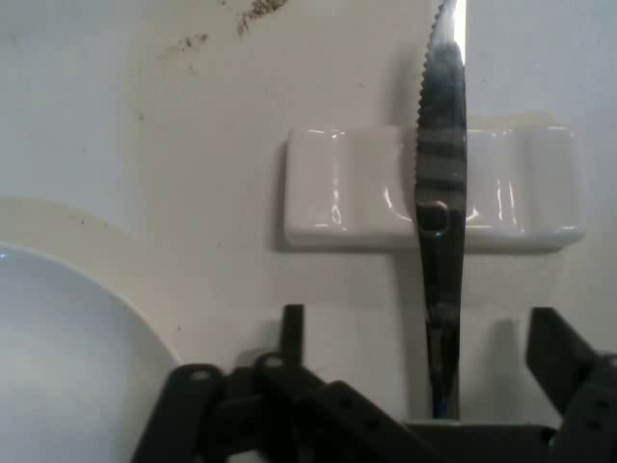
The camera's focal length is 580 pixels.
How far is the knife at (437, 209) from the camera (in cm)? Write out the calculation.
Real size ≈ 1.7 cm
Edges: (415, 209), (466, 209)
Size in pixels = 466 - 415 = 51 px
Distance = focal length · real size / size in pixels = 580 · 1.7 / 51 = 19.3 cm
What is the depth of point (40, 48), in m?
0.23
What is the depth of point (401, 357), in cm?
20.9
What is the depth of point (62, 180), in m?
0.22
